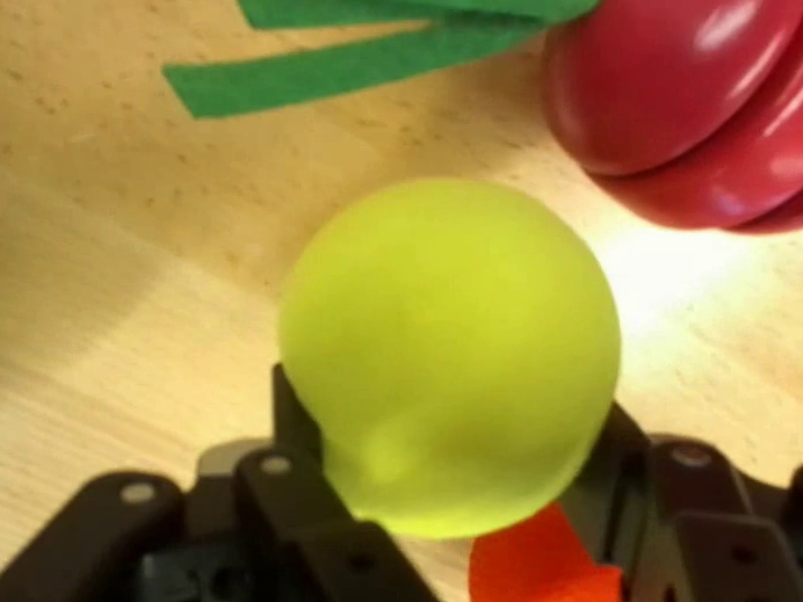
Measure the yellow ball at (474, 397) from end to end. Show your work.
True size: about 6.1 cm
Edge pixels: (388, 186), (524, 518)
Size in the image = sqrt((524 - 388)^2 + (518 - 186)^2) = 359 px
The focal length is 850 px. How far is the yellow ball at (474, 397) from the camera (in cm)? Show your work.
Depth = focal length * true size / size in the image = 850 * 6.1 / 359 = 14.4 cm
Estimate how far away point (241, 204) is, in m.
0.186
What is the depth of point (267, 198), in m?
0.185
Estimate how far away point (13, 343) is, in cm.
20.3
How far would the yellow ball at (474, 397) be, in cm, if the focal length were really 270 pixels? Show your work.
Depth = focal length * true size / size in the image = 270 * 6.1 / 359 = 4.6 cm
